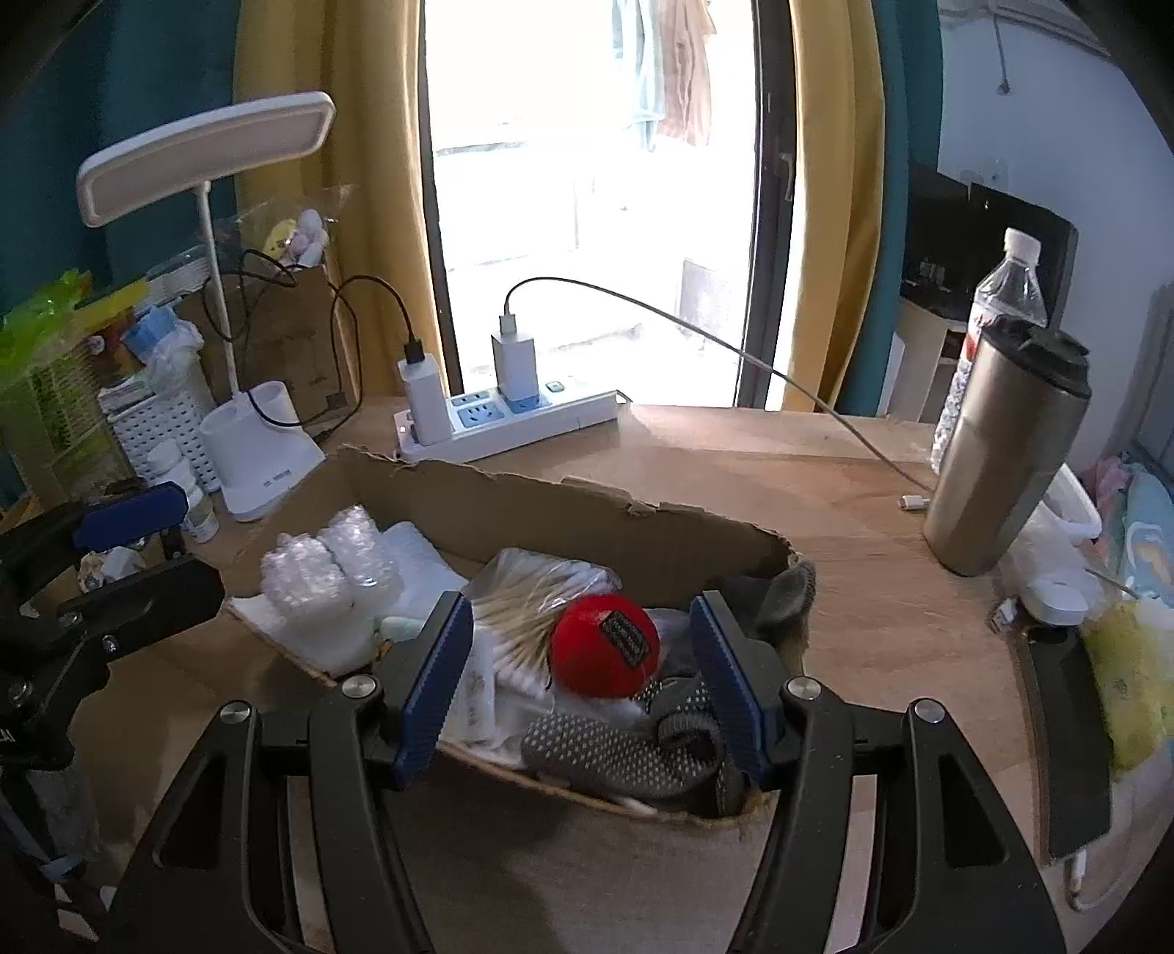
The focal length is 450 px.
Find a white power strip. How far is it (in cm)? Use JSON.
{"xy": [507, 426], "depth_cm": 35.8}
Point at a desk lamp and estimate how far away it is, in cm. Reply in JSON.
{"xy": [257, 448], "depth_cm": 32.2}
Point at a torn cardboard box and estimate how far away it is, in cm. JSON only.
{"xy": [558, 514], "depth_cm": 22.3}
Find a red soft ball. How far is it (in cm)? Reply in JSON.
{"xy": [604, 646], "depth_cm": 17.3}
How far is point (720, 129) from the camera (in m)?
1.09
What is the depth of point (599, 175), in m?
1.30
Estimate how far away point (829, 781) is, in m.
0.05
